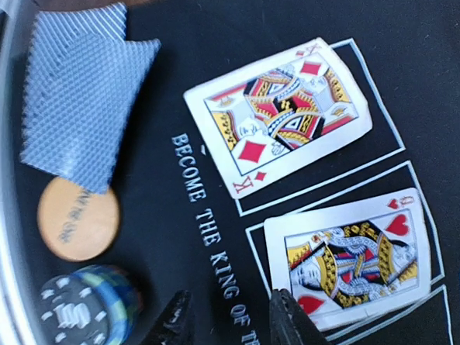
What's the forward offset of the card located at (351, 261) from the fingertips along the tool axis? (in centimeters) 2.0 centimeters
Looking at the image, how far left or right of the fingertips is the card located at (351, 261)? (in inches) 2.3 inches right
